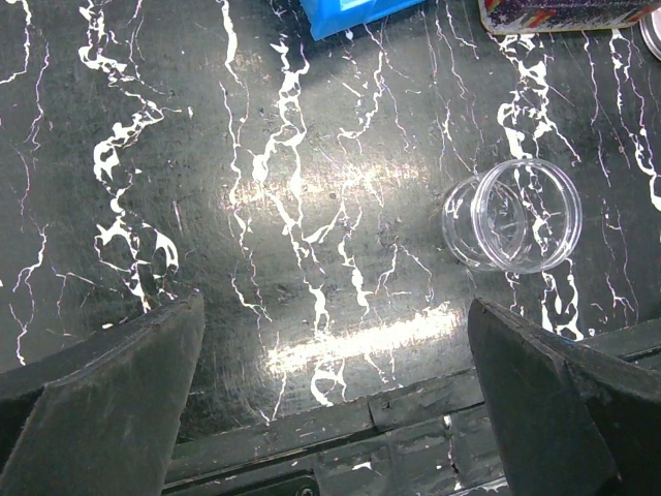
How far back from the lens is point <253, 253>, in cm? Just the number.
33.0

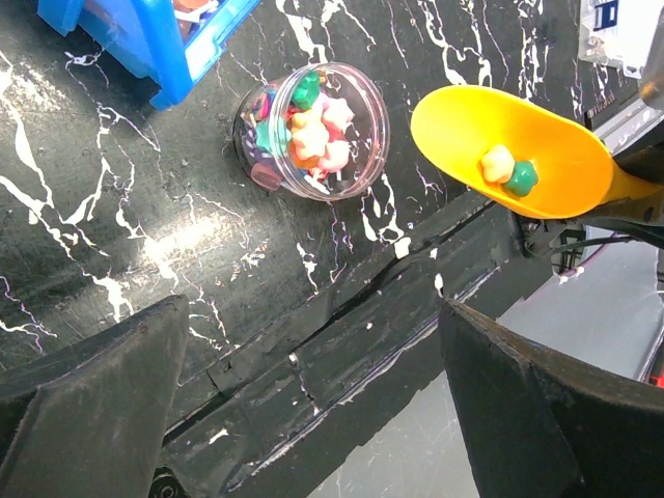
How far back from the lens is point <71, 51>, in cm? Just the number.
23.8

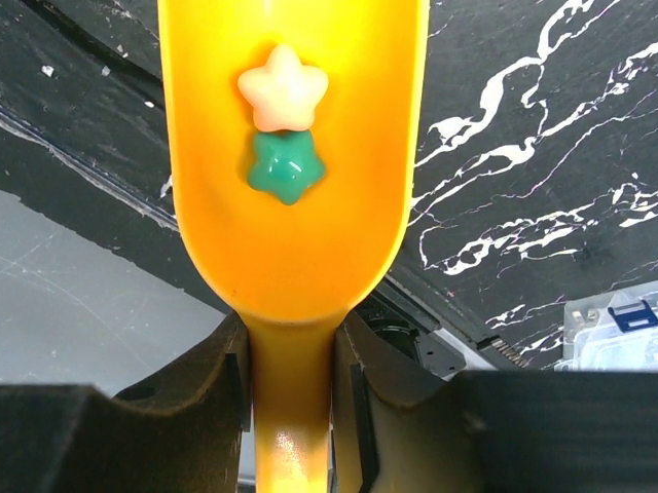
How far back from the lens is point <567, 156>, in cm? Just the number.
28.6

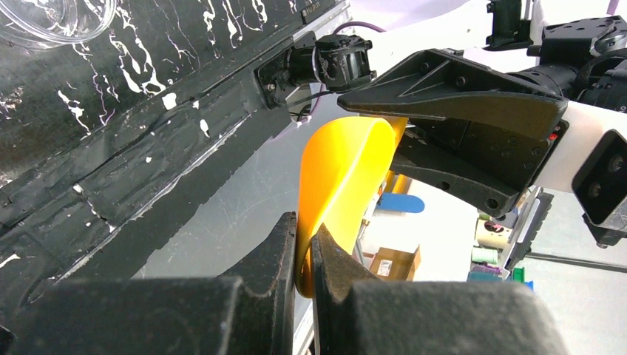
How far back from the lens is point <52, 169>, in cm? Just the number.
28.8

